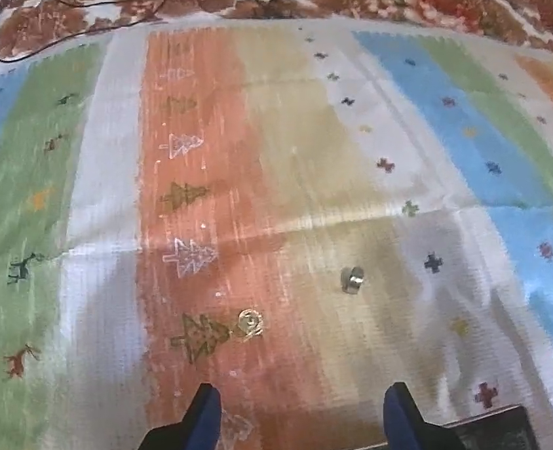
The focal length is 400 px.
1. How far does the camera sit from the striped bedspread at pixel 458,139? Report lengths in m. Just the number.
0.437
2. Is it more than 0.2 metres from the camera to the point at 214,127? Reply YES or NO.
YES
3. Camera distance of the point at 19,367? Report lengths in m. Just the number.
0.237
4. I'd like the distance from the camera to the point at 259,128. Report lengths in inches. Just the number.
16.3
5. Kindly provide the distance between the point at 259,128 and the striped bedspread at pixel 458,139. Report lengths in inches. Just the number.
9.1
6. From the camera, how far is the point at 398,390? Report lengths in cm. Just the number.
10.4
